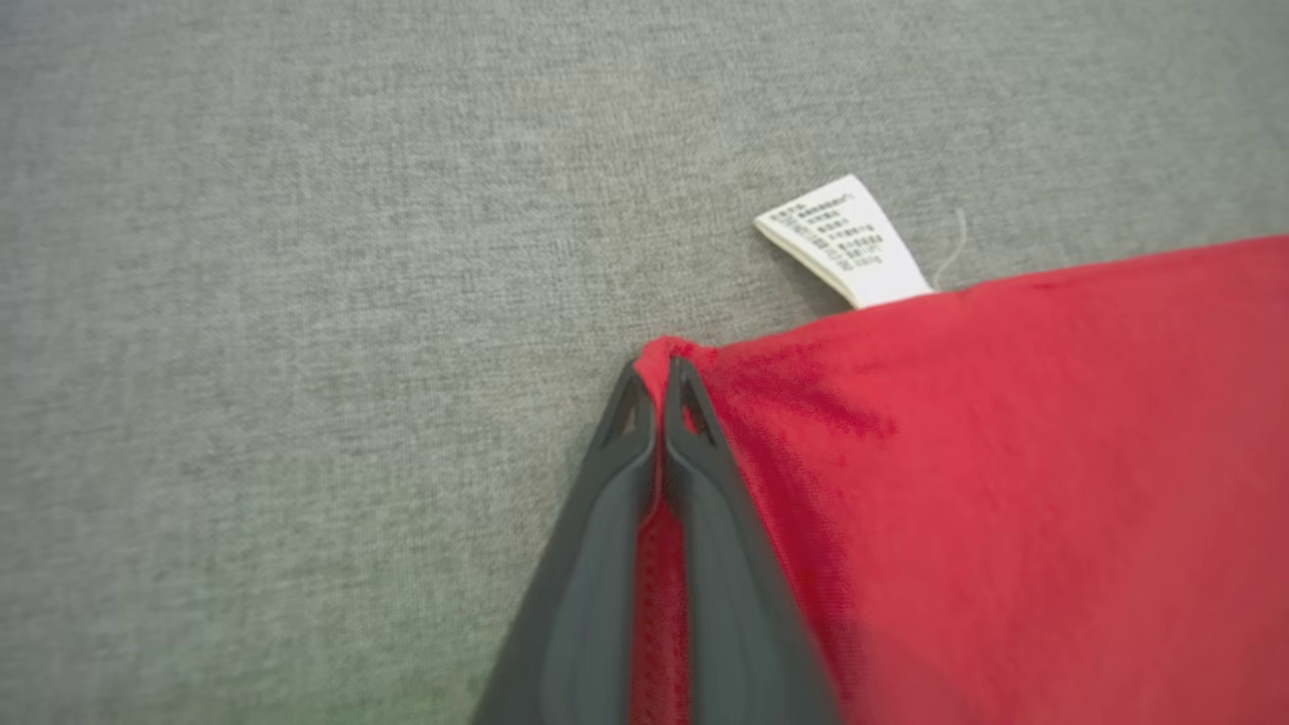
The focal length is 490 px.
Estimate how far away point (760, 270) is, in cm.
9.8
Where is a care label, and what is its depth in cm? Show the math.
Location: (846, 242)
Edges: (803, 194), (875, 304)
Size in pixels = sqrt((875 - 803)^2 + (304 - 194)^2) = 131 px
Actual size: about 2.7 cm
Depth = focal length * actual size / size in pixels = 490 * 2.7 / 131 = 10.1 cm
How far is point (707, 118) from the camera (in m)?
0.11
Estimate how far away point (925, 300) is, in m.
0.10
